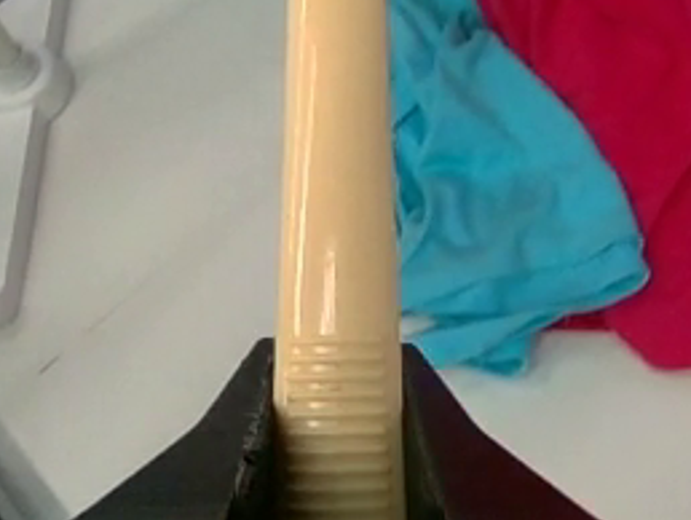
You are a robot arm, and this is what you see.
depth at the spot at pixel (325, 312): 114 millimeters
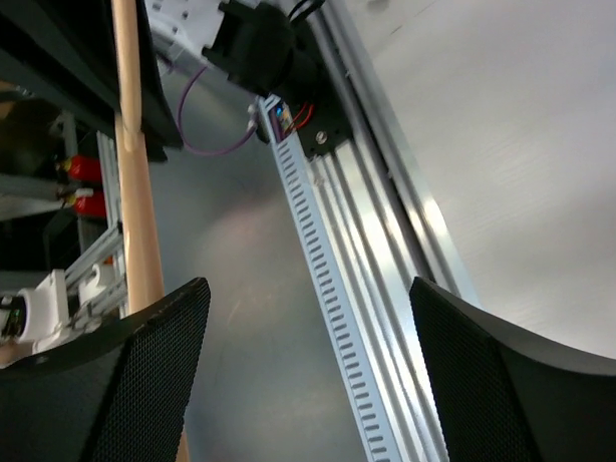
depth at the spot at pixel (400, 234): 417 millimeters
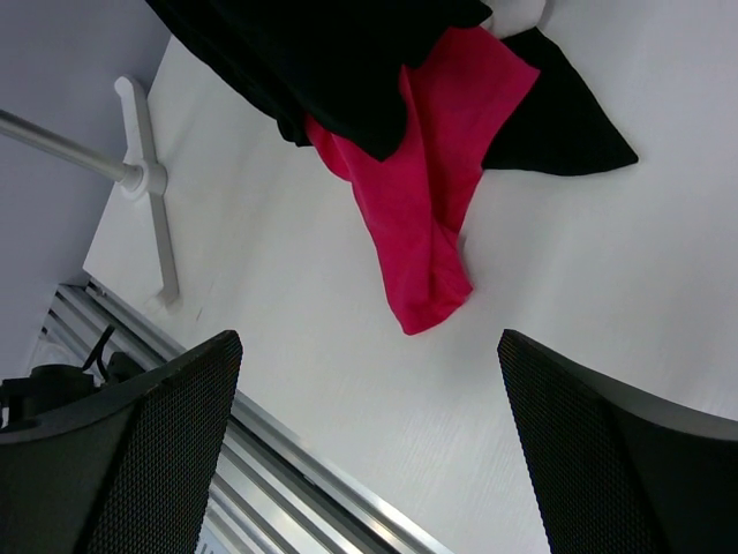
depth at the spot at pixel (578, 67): 328 millimeters
